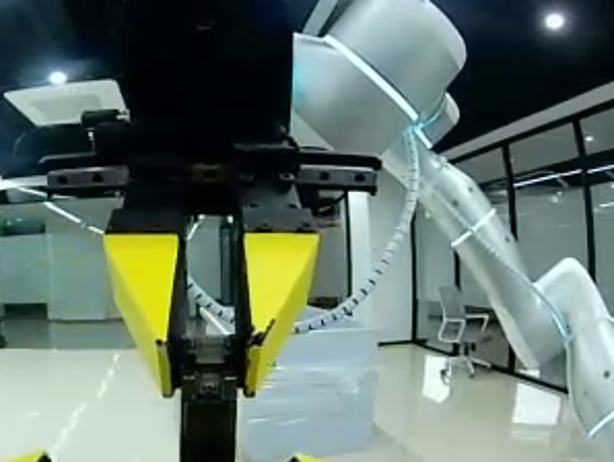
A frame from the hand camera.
(1) Tell me if the point at column 305, row 370 is nearer to the camera than 4.6 m. (yes/no)
Solution: yes
(2) Say the depth of the point at column 101, row 382.
Solution: about 3.63 m
(3) In terms of depth, which comes first from the camera: the point at column 128, row 124 or the point at column 9, row 153?
Solution: the point at column 128, row 124
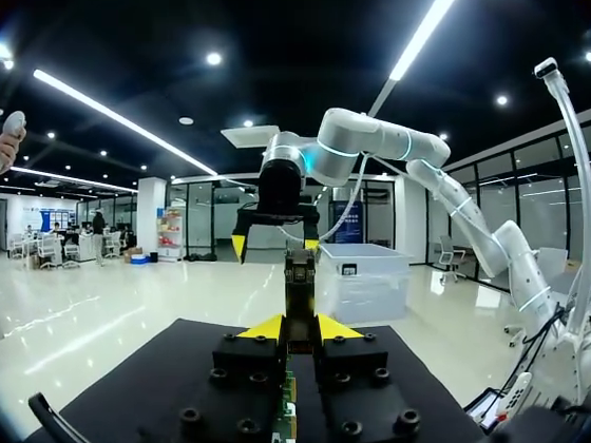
(4) Tell me if the point at column 208, row 369 is nearer to the camera than 0.2 m. (yes/no)
Solution: no
(5) Say the depth of the point at column 134, row 190.
Solution: about 5.44 m
(6) In terms of depth, which comes first from the camera: the point at column 464, row 227 or the point at column 451, row 137?
Solution: the point at column 464, row 227
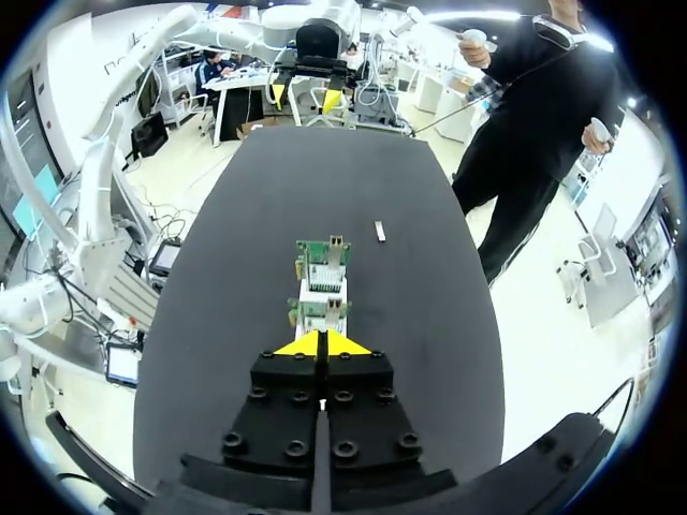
(7) Tell me if the point at column 180, row 192 is nearer to the camera than 3.7 m. (yes/no)
Solution: yes
(8) Say the depth of the point at column 323, row 163.
Solution: about 0.61 m
(9) In terms of depth, which comes first from the camera: the point at column 429, row 381 or the point at column 384, row 300?
Solution: the point at column 429, row 381
